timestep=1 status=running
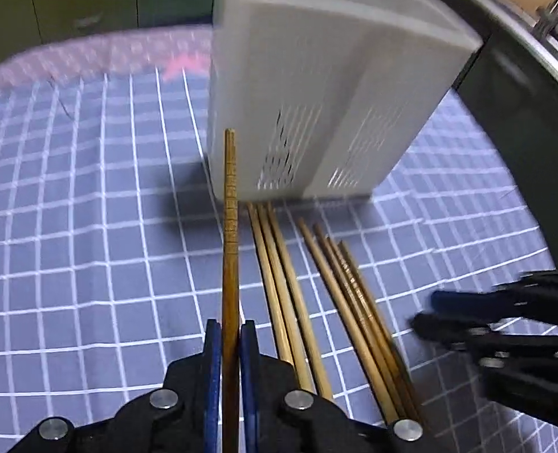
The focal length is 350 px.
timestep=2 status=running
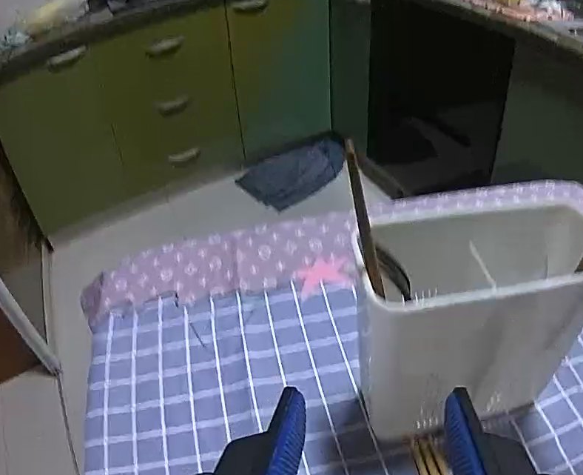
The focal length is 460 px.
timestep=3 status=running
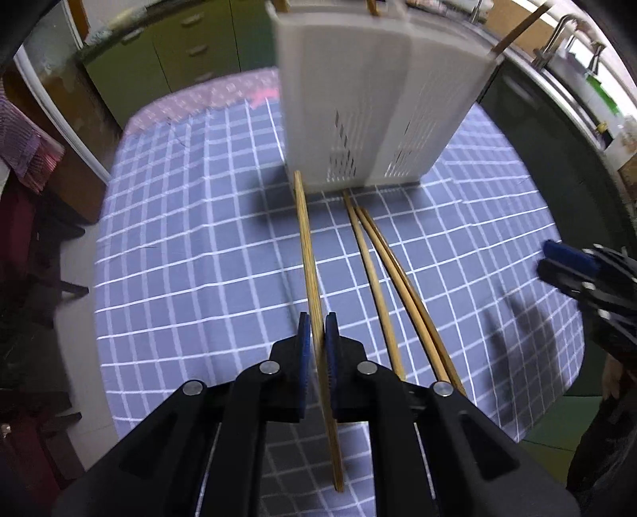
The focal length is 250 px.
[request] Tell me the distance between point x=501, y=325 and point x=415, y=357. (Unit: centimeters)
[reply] 10.3 centimeters
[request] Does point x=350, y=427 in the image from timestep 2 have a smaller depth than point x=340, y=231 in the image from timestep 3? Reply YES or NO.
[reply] NO
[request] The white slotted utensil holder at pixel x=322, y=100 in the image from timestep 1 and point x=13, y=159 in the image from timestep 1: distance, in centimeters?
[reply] 25.1 centimeters
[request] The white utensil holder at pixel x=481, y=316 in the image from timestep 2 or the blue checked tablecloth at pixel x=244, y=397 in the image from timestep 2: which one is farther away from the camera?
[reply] the blue checked tablecloth
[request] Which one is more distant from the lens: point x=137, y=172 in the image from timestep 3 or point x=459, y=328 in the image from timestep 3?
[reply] point x=137, y=172 in the image from timestep 3
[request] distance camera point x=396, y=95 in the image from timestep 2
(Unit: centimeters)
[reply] 142.3 centimeters
